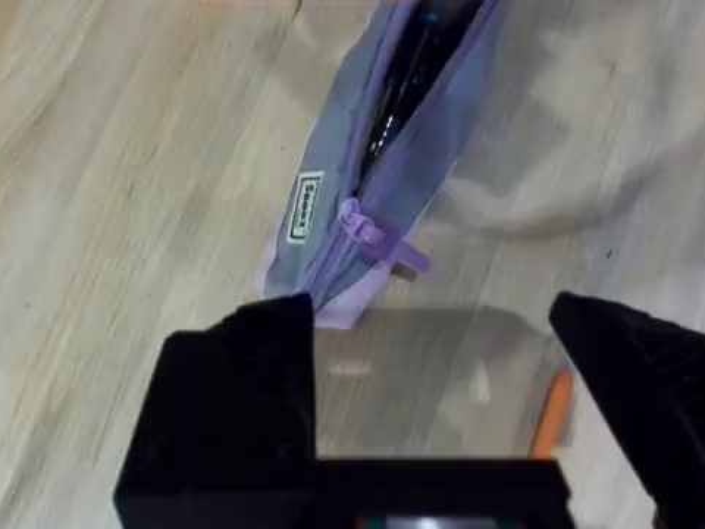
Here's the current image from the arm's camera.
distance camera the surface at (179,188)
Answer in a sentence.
Along the camera's viewing axis, the surface at (179,188) is 13.8 in out.
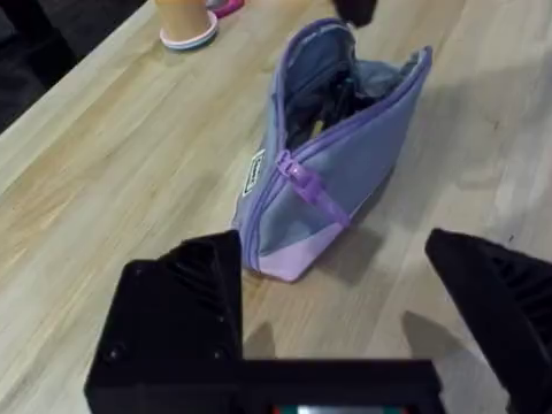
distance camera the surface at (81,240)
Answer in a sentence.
Along the camera's viewing axis, the surface at (81,240) is 15.2 in out.
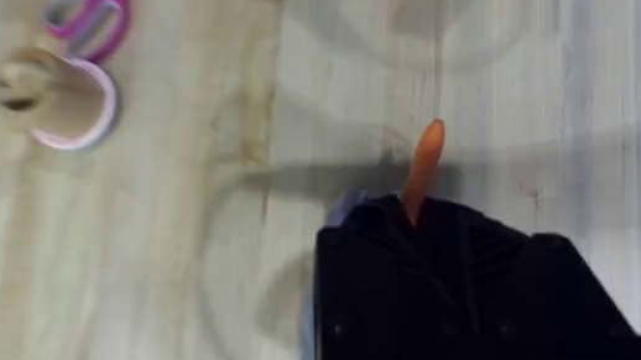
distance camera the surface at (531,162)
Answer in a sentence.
Along the camera's viewing axis, the surface at (531,162) is 14.0 in out.
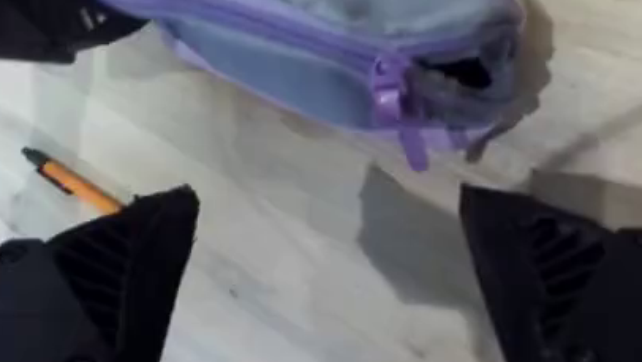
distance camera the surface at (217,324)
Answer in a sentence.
Along the camera's viewing axis, the surface at (217,324) is 14.5 in out.
